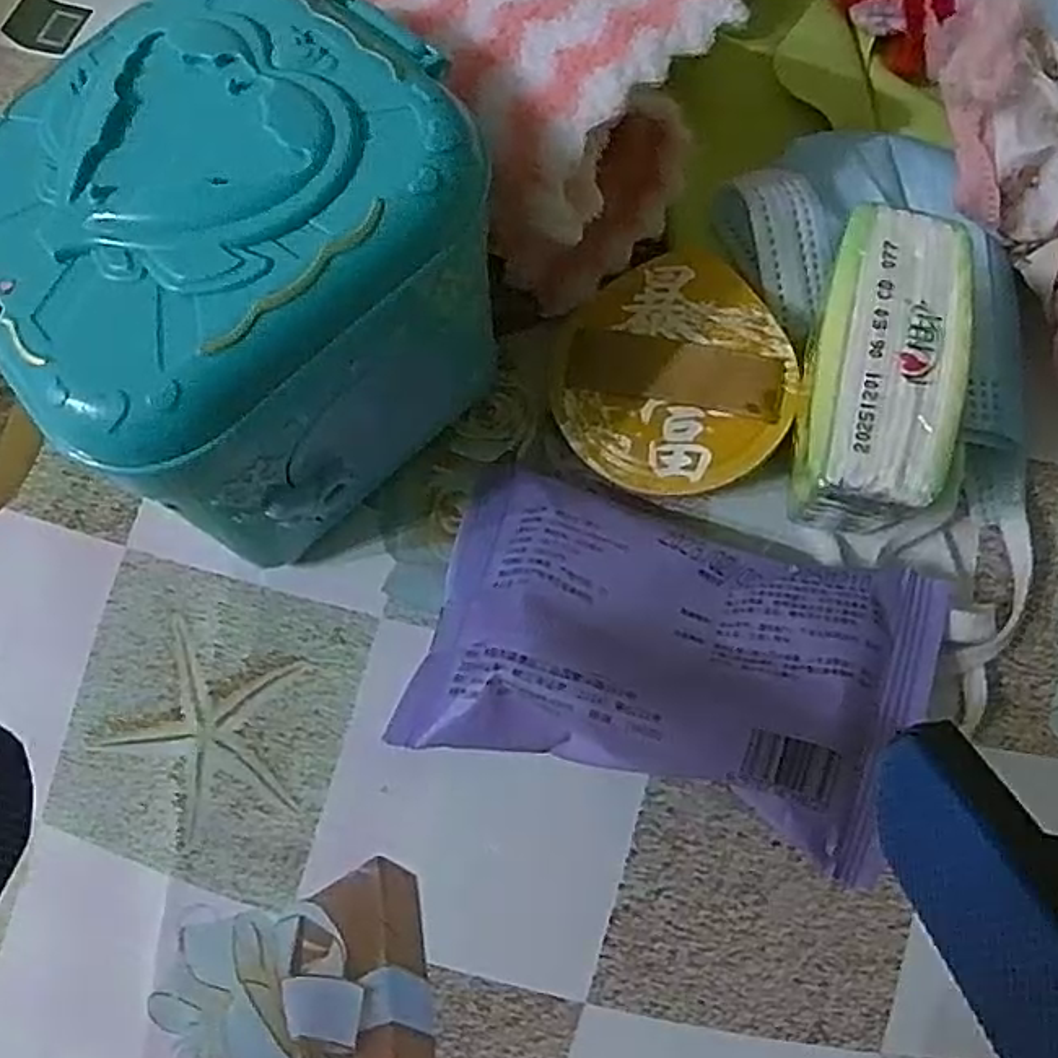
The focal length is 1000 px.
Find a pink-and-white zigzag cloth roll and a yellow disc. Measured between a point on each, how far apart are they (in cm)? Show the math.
Pink-and-white zigzag cloth roll: pixel (555, 56), depth ≈ 18.1 cm
Yellow disc: pixel (682, 378), depth ≈ 20.7 cm
Offset across the image ≈ 6.7 cm
Depth offset = 20.7 - 18.1 = 2.6 cm
Distance = √(offset across the image² + depth offset²) = √(6.7² + 2.6²) = 7.2 cm
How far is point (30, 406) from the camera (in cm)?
14.9
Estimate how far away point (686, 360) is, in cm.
20.8
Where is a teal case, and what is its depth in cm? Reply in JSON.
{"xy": [212, 246], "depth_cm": 15.1}
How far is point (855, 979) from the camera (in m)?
0.177
